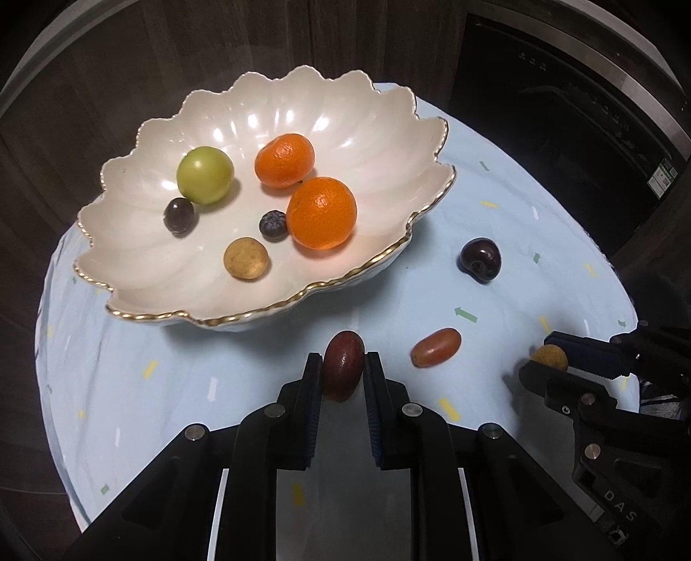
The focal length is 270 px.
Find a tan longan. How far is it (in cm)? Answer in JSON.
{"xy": [246, 258], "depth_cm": 14.8}
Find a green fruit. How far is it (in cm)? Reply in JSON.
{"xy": [205, 174], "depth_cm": 16.5}
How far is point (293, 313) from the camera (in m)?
0.160
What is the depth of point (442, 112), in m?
0.259
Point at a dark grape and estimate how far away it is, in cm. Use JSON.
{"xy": [178, 215], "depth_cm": 16.7}
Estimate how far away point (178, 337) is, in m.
0.151
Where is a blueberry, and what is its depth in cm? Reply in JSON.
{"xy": [273, 225], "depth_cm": 16.8}
